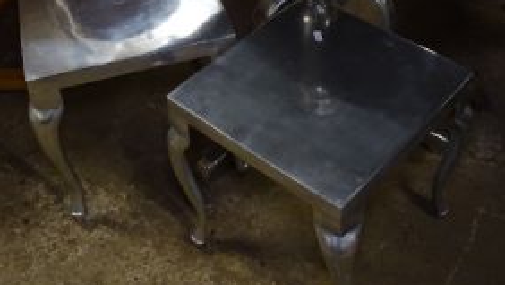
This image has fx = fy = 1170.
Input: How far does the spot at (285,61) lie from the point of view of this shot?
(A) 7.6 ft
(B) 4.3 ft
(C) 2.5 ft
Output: A
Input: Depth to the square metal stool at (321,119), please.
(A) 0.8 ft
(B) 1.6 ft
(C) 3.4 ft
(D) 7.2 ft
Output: D
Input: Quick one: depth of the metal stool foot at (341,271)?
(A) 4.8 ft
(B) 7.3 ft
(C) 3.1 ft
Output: B
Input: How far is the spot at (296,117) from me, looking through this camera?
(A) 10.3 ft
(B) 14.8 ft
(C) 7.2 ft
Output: C
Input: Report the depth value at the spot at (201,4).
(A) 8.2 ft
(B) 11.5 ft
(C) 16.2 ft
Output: A
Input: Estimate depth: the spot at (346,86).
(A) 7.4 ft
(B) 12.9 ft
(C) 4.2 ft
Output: A
